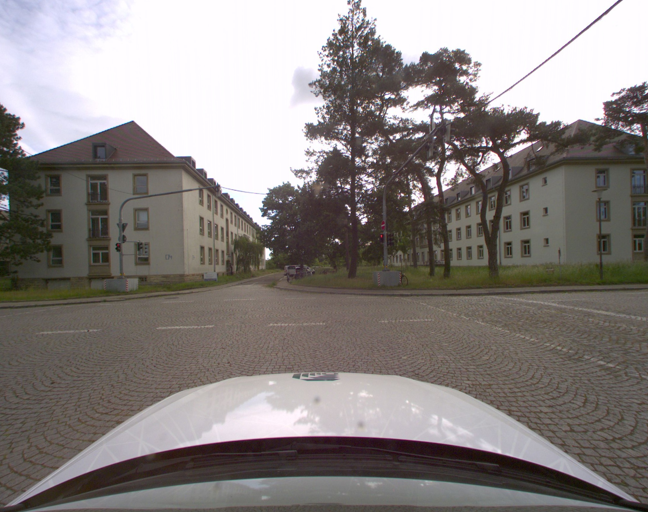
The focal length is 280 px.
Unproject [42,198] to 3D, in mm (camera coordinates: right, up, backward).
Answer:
(-24570, 4899, -23505)

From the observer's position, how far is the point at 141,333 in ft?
21.6

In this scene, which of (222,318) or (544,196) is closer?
(222,318)

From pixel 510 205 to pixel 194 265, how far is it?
40914mm

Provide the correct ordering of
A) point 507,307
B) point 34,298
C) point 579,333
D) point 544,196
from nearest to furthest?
point 579,333 < point 507,307 < point 34,298 < point 544,196

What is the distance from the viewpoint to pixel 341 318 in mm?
8193

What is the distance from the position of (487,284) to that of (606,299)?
5.52 metres

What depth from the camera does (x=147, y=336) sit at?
250 inches

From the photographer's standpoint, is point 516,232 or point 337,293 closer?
point 337,293

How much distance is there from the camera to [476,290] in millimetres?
15235

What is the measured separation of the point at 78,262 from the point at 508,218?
51.7 meters

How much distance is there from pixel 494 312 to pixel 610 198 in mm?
34939

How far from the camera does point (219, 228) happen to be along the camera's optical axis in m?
40.4

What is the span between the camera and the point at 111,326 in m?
7.62

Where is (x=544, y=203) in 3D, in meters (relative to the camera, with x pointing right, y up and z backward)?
(25.32, 5.86, -33.92)

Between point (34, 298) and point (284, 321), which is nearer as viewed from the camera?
point (284, 321)

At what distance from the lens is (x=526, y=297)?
12.7m

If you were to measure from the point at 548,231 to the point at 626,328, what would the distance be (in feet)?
108

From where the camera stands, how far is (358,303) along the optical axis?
11.1 m

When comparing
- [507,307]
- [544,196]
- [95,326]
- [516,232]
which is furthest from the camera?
[516,232]

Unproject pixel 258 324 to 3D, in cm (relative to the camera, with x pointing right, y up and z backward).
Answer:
(-179, -182, -741)

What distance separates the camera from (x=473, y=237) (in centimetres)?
4729

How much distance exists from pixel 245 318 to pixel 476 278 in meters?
15.4
